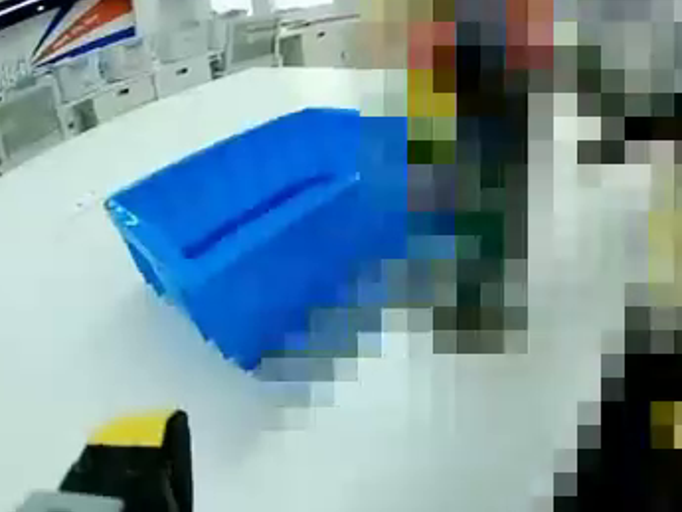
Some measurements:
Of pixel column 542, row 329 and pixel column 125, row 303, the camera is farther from pixel column 125, row 303.
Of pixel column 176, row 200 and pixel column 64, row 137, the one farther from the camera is pixel column 64, row 137.
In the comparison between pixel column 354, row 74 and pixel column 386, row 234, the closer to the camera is pixel column 386, row 234.
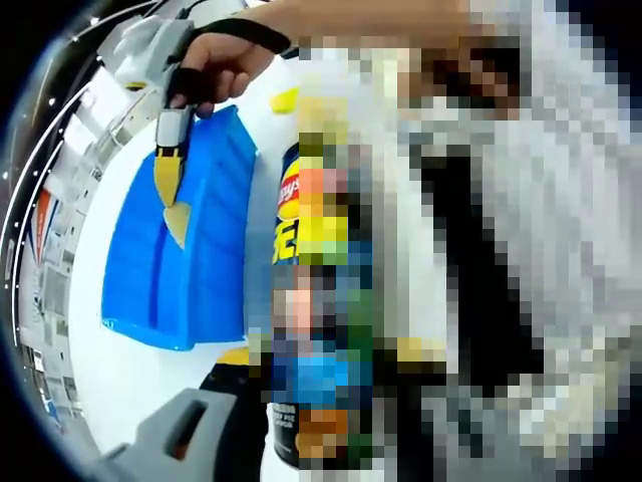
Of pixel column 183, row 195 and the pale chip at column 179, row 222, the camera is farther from pixel column 183, row 195.
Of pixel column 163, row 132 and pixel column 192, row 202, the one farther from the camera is pixel column 192, row 202.
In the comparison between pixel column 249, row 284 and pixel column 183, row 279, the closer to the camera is pixel column 183, row 279.
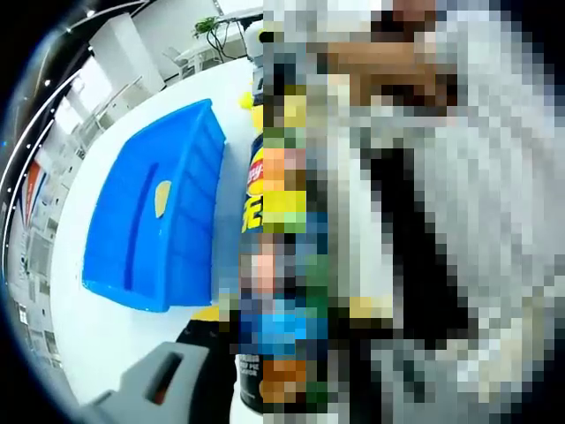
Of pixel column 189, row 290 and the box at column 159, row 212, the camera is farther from the box at column 159, row 212.
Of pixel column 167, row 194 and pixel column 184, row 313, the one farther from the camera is pixel column 167, row 194.
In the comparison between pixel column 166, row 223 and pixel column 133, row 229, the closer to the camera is pixel column 166, row 223.
